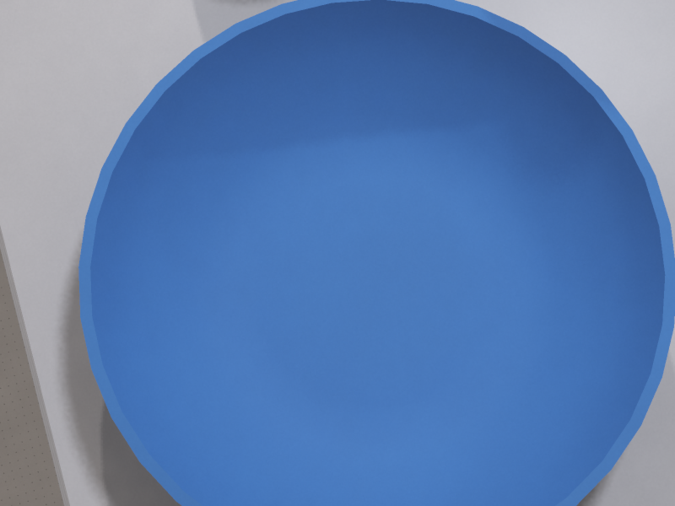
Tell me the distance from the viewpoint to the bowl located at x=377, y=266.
Approximately 34.6 cm.
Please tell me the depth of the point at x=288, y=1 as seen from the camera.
Its depth is about 36.4 cm.
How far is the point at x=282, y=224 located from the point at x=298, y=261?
About 1.1 cm apart.
